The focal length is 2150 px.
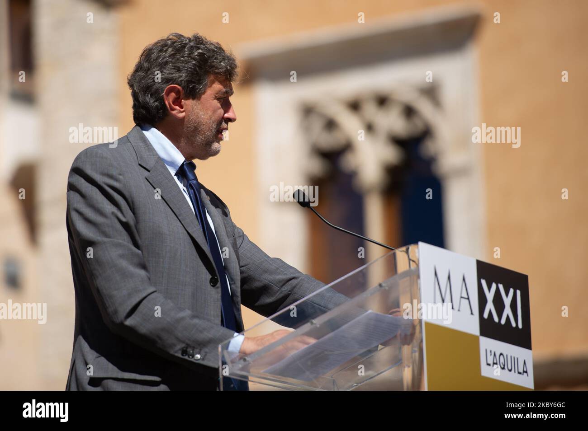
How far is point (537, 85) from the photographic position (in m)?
14.1

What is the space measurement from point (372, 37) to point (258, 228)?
5.21 feet

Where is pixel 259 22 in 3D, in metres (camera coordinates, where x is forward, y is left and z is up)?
(16.08, 0.26, 1.44)

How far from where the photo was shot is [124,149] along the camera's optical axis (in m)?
5.00

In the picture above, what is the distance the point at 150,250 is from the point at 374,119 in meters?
10.7

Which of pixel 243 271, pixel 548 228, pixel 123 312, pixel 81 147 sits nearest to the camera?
pixel 123 312

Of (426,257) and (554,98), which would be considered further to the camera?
(554,98)

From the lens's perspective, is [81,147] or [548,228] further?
[81,147]

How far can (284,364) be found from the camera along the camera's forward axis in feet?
14.8

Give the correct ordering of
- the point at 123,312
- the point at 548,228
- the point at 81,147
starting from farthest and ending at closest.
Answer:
the point at 81,147 > the point at 548,228 > the point at 123,312

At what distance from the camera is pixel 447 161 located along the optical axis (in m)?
14.6

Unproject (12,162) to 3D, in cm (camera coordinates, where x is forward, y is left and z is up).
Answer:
(2058, 270, 51)

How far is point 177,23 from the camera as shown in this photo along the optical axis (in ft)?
54.6

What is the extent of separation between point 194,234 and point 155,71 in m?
0.56

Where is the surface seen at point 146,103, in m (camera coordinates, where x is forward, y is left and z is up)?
(5.23, 0.36, 0.27)

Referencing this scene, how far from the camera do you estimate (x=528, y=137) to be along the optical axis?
14.0 metres

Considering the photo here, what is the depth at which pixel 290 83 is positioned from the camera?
1593 centimetres

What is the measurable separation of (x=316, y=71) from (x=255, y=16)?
0.66 meters

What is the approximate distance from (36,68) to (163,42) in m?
12.9

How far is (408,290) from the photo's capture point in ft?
15.3

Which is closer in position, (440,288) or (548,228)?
(440,288)

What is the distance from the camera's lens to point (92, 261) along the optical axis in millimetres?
4555

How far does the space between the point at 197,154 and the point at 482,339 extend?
0.93 metres
